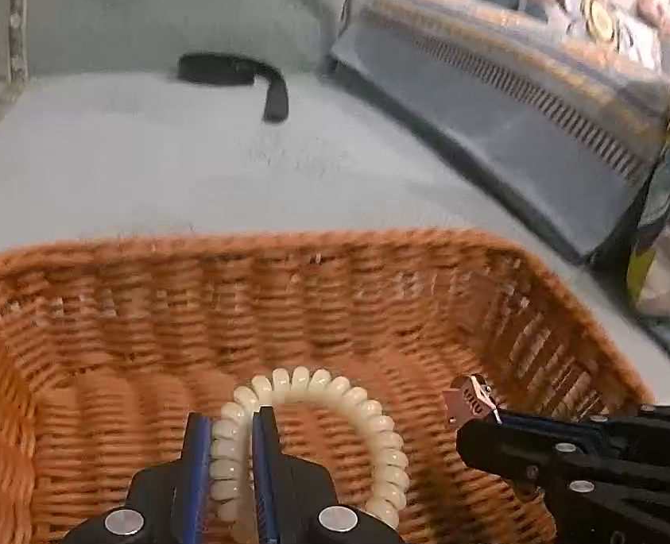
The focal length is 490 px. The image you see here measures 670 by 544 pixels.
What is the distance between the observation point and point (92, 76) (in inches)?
29.97

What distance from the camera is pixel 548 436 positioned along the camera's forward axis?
0.145 m

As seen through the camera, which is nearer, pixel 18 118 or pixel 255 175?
pixel 255 175

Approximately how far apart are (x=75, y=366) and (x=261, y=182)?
27.6cm

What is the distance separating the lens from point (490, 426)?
0.164 metres

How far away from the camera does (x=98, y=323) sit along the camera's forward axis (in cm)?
20.0

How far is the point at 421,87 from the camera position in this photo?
74.3 centimetres

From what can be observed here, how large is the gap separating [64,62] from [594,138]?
873 mm

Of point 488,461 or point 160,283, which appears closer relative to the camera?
point 488,461

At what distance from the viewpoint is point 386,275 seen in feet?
0.819

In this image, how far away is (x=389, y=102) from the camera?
0.811 metres

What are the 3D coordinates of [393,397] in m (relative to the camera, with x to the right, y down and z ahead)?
(0.030, 0.060, 0.232)

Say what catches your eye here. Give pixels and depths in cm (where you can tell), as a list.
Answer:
- clip (473, 399): 20.2 cm
- cream spiral hair tie (362, 417)
- black strap (234, 71): 81.9 cm
- pale blue sofa seat (155, 163): 44.3 cm
- wicker basket (91, 337): 20.0 cm

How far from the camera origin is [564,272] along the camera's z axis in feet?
1.492

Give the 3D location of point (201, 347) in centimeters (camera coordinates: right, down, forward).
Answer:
(-6.2, 3.5, 22.1)

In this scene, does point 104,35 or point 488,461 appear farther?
point 104,35

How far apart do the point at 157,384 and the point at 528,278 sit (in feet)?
0.662

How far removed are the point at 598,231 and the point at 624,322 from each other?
10.3 centimetres
